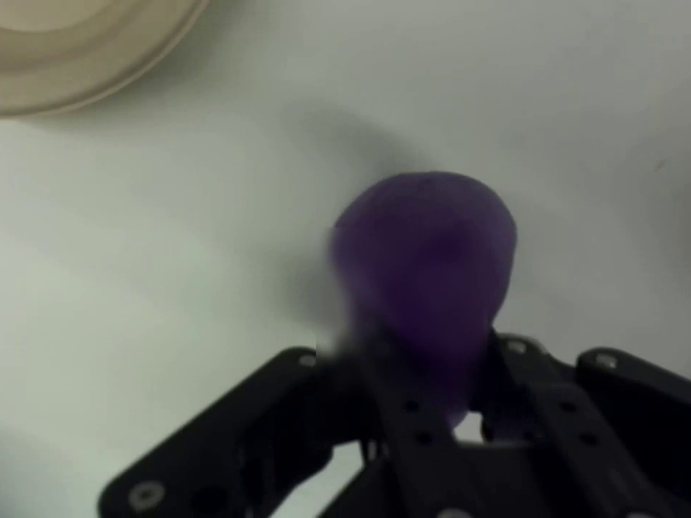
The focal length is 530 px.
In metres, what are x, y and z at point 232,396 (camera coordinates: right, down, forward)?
(-0.023, 0.028, 0.107)

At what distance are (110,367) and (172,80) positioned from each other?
11.8 cm

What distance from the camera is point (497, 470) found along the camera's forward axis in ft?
0.301

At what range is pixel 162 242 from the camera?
0.207 m

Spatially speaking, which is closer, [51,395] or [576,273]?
[51,395]

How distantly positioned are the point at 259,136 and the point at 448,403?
0.126m

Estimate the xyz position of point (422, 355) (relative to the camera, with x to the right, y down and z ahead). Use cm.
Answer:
(1.9, 2.5, 13.5)

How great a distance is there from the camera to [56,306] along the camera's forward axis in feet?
0.671

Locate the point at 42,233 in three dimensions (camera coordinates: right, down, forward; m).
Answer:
(-0.118, -0.010, 0.200)

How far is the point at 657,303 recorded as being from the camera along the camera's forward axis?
0.798 feet

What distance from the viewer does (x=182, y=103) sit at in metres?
0.200

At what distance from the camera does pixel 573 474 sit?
82 millimetres

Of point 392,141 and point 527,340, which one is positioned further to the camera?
point 392,141

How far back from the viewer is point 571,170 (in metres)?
0.227

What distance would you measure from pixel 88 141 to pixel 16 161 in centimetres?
2.8

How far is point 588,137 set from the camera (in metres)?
0.226

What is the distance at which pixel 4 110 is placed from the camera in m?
0.155

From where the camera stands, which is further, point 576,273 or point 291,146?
point 576,273

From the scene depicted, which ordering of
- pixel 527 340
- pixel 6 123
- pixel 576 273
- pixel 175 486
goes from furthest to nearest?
pixel 576 273, pixel 6 123, pixel 527 340, pixel 175 486

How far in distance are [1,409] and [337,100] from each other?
0.184 m

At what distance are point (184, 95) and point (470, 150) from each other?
116 millimetres

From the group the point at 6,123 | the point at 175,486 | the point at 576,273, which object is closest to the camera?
the point at 175,486

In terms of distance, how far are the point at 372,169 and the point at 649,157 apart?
0.391 ft
